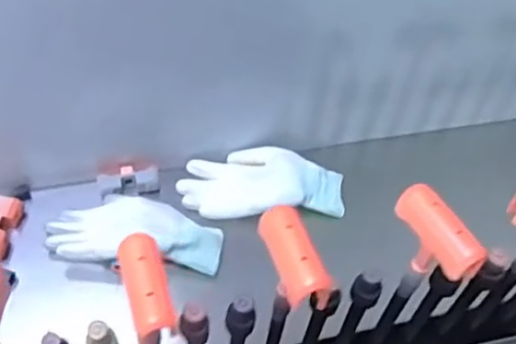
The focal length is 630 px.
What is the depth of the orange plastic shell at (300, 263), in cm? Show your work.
Opposite edges: (269, 208), (321, 309)
Actual span ≈ 8.4 cm
Apparent span = √((321 - 269)² + (309 - 208)²) = 114 px
Distance = focal length × actual span / apparent span = 630 × 8.4 / 114 = 46.4 cm
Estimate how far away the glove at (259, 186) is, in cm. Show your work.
Opposite edges: (175, 183), (342, 181)
Actual span ≈ 20.9 cm
Apparent span = √((342 - 175)² + (183 - 181)²) = 167 px
Distance = focal length × actual span / apparent span = 630 × 20.9 / 167 = 78.8 cm
